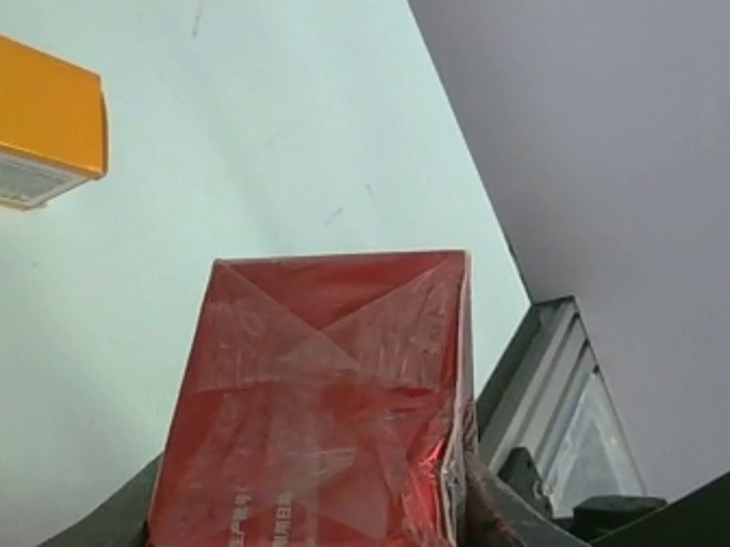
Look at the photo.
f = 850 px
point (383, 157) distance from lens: 58 centimetres.
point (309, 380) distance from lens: 11 centimetres.
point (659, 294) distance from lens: 77 centimetres.
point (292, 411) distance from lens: 11 centimetres.
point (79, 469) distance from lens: 32 centimetres.
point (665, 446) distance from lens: 83 centimetres.
